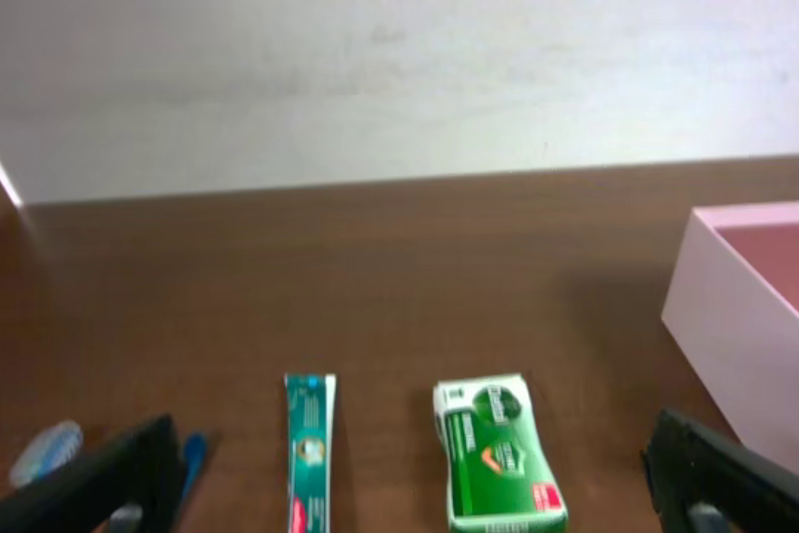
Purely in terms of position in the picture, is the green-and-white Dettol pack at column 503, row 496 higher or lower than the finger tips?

In the picture, the green-and-white Dettol pack at column 503, row 496 appears lower than the finger tips.

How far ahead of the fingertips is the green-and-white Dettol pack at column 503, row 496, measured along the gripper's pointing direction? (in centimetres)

Along the tool axis, the green-and-white Dettol pack at column 503, row 496 sits beyond the tool tip by 8.4 centimetres.

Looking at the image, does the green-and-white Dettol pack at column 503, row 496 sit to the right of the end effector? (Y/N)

Y

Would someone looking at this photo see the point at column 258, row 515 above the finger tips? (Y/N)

N.

